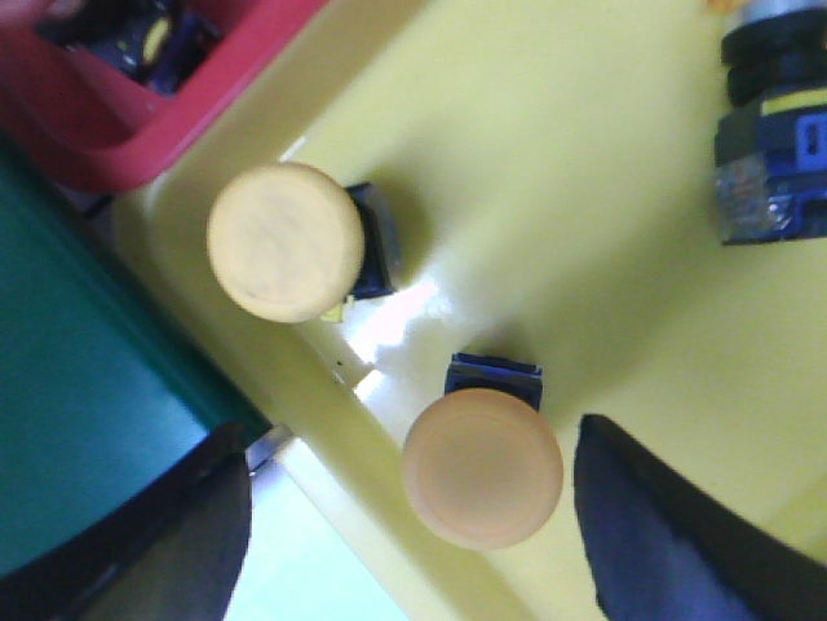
Can you estimate how wide the yellow button seen at column 286, row 238 actually is?
Answer: About 3.8 centimeters.
